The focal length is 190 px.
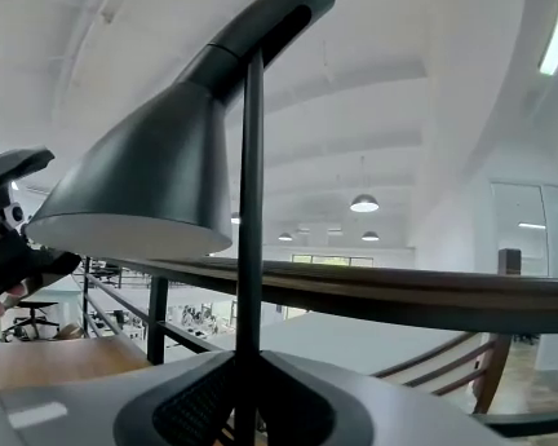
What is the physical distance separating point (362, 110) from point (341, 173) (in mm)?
1748

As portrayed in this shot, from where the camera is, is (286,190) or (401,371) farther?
(286,190)

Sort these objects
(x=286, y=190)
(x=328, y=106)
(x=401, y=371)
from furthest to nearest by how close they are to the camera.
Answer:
1. (x=286, y=190)
2. (x=328, y=106)
3. (x=401, y=371)

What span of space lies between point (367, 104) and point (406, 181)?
254.1 cm

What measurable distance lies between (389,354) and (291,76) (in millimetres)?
3647

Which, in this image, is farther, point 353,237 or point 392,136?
point 353,237

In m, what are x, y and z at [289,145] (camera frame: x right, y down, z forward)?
(0.262, -1.707, 4.297)

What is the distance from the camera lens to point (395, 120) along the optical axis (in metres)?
3.252

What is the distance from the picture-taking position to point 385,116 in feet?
10.577

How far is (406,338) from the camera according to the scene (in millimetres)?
1305

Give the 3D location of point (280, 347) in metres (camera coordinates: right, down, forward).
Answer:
(0.048, 1.185, 1.653)

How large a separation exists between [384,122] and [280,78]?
6.432ft

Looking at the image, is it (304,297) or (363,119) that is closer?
(304,297)

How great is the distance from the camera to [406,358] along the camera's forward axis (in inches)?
48.53

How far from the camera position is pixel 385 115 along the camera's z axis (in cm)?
319.6

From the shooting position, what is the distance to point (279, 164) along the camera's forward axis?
4.923 m

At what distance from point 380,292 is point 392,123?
412.4 centimetres

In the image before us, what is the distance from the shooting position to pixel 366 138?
3.802 m

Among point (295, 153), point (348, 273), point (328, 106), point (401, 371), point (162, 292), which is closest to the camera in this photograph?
point (348, 273)

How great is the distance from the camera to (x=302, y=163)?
4680mm

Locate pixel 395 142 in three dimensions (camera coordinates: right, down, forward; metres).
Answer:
(2.371, -1.662, 3.725)

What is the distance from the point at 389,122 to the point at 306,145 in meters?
1.690

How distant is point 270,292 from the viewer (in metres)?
0.319
